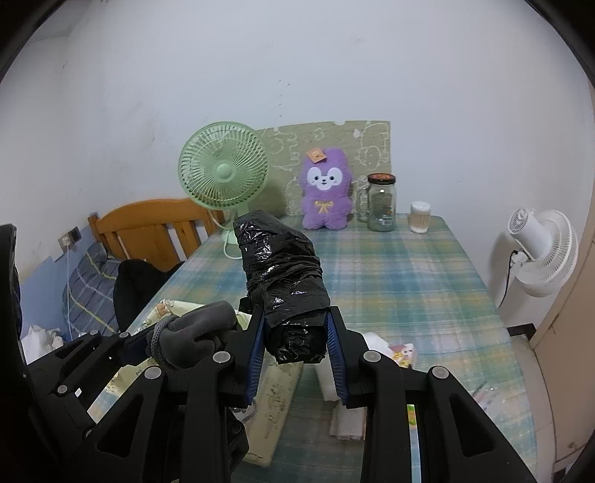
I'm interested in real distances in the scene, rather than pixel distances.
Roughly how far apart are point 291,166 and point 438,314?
538 mm

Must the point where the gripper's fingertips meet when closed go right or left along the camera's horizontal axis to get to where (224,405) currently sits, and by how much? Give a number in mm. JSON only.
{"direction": "left", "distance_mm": 25}

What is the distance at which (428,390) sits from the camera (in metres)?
0.059

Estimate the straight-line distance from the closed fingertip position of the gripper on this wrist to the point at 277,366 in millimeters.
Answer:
91

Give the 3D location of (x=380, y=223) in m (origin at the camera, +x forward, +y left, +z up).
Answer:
(0.545, -0.214, 0.082)

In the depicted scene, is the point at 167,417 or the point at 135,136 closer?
the point at 167,417

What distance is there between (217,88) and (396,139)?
21.37 inches

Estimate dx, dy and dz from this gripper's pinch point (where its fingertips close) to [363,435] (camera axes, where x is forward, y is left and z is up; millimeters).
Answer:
(55, -72, -158)

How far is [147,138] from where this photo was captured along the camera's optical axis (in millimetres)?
644

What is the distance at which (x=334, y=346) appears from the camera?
89mm

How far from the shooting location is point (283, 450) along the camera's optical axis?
185mm

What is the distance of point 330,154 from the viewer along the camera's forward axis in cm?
56.5

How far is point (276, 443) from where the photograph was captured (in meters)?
0.190

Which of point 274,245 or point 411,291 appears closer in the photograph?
point 274,245

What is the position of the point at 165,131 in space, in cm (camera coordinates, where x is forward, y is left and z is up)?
(62.2, 45.6, 43.6)

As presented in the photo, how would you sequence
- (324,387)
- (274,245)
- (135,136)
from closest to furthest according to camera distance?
(274,245)
(324,387)
(135,136)

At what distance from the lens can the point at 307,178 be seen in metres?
0.576

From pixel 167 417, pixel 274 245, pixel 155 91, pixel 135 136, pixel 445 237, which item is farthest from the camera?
pixel 135 136

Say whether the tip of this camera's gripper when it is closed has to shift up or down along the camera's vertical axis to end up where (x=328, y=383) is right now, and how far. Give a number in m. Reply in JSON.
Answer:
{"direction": "down", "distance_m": 0.109}

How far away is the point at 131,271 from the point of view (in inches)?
29.25

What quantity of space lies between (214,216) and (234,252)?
0.246 metres

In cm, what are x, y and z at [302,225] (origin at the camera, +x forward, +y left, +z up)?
(64.4, -1.8, 8.4)

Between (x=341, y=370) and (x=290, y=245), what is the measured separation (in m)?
0.080

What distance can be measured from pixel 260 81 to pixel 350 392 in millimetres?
700

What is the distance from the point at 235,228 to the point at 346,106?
55.0 centimetres

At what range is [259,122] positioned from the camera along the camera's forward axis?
1.883 ft

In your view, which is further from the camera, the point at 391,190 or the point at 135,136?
the point at 135,136
